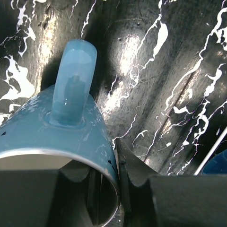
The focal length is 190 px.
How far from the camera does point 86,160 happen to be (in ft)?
0.263

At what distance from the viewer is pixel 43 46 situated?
0.497 ft

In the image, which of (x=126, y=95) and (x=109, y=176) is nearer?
(x=109, y=176)

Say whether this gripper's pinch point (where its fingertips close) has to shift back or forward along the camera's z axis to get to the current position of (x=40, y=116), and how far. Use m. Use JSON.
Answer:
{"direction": "back", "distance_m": 0.056}

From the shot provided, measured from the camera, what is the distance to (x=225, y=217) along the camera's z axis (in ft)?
0.096

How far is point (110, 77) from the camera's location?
170 mm

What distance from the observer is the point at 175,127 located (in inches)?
8.19

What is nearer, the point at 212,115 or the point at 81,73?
the point at 81,73

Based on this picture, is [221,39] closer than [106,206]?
No

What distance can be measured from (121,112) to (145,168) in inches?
4.53

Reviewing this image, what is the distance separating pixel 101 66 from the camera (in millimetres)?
164

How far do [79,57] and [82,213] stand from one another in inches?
2.43

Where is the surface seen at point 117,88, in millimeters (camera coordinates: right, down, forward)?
(4, -24, 177)

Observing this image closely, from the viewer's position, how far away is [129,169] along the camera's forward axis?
78 millimetres

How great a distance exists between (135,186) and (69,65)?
0.184 ft

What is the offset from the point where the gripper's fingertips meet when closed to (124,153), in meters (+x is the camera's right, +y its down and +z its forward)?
(0.008, 0.001, -0.049)

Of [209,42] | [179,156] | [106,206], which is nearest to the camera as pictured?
[106,206]

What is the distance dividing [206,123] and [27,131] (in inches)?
7.50

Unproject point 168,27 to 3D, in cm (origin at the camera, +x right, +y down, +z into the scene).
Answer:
(4.6, -7.1, 15.1)

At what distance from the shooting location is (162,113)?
7.74 inches

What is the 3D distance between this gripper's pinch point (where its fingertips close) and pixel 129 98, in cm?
5.3

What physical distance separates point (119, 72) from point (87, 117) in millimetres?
76

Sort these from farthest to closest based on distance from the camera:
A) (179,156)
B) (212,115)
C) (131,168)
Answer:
(179,156), (212,115), (131,168)

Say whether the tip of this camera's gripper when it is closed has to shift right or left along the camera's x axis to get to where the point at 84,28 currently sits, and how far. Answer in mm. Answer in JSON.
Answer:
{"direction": "left", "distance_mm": 21}

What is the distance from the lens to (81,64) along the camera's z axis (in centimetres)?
8.0

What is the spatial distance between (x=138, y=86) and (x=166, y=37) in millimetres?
49

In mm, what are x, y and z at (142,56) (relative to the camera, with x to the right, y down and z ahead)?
(26, -50, 162)
